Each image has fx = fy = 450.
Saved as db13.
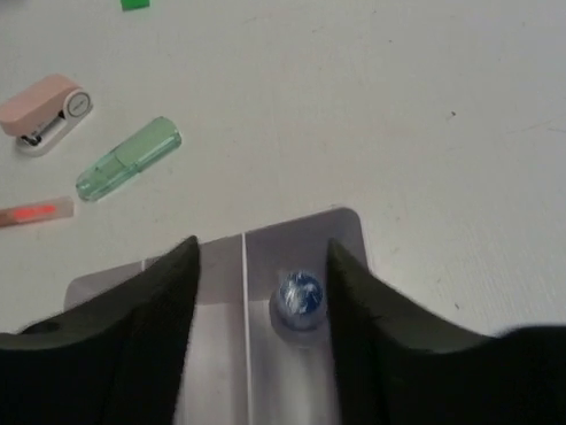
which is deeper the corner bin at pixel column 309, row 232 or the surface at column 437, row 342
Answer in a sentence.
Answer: The corner bin at pixel column 309, row 232 is further.
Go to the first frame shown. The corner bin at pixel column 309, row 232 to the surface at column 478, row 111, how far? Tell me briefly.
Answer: Approximately 24.1 centimetres.
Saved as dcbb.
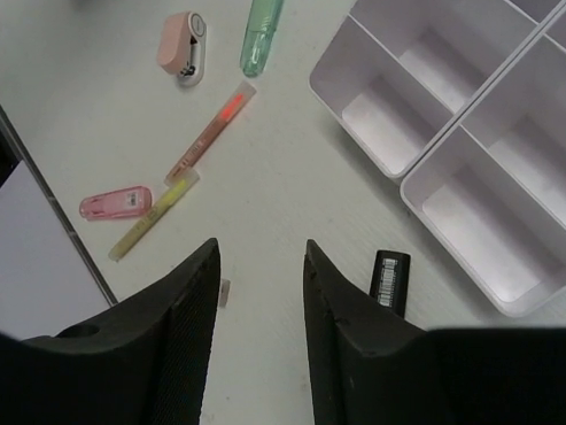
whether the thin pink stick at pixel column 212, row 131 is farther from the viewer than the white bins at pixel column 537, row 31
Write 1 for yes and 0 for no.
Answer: 1
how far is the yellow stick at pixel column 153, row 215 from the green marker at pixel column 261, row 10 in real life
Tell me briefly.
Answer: Around 20.9 centimetres.
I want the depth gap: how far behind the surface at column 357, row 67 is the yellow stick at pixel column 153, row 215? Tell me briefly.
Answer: Estimated 9.9 centimetres.
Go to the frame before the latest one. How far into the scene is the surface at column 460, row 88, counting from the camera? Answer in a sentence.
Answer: I'd say 36.5 centimetres.
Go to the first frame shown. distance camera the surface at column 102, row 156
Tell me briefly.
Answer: 34.5 centimetres or so.
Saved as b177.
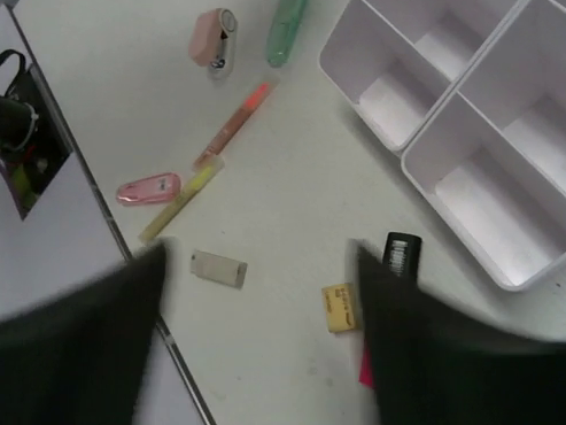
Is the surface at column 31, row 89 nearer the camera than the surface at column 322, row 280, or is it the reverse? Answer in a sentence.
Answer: It looks like the surface at column 322, row 280 is nearer.
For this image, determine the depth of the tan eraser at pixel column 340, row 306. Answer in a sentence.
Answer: The tan eraser at pixel column 340, row 306 sits about 32.8 centimetres away.
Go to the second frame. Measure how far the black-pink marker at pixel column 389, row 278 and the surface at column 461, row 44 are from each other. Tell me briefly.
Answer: roughly 16.8 centimetres
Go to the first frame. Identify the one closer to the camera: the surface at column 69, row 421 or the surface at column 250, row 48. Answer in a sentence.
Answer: The closer one is the surface at column 69, row 421.
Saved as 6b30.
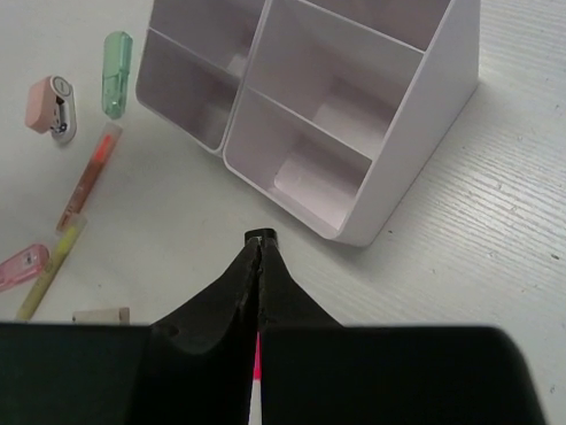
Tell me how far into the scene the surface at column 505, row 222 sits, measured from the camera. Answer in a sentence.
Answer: I'd estimate 27.7 centimetres.
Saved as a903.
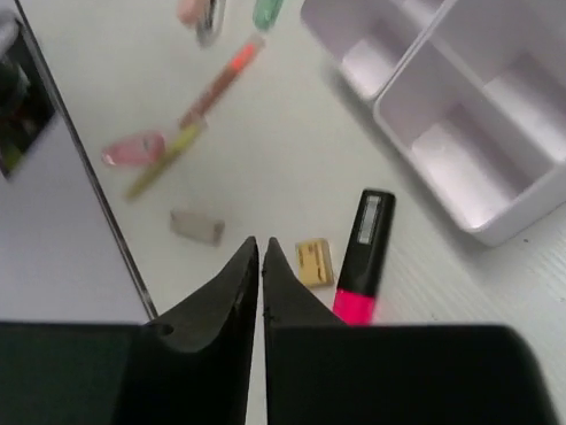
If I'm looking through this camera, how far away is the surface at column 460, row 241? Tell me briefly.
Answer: Somewhere near 28.9 centimetres.
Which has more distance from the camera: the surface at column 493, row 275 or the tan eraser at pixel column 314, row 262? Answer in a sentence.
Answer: The tan eraser at pixel column 314, row 262, it's more distant.
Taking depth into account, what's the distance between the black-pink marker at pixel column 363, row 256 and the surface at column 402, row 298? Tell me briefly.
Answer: approx 3.7 centimetres
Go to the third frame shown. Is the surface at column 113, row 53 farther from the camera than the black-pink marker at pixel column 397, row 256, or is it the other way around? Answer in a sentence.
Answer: The surface at column 113, row 53 is deeper.
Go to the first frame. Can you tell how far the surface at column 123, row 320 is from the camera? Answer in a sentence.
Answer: Its depth is about 8.3 centimetres.
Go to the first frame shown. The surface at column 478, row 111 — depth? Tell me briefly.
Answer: About 35.5 centimetres.
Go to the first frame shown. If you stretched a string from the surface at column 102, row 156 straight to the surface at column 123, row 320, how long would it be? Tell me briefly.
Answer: Close to 29.1 centimetres.
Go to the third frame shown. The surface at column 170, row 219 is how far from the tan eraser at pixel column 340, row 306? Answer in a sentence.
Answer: They're about 20.2 centimetres apart.
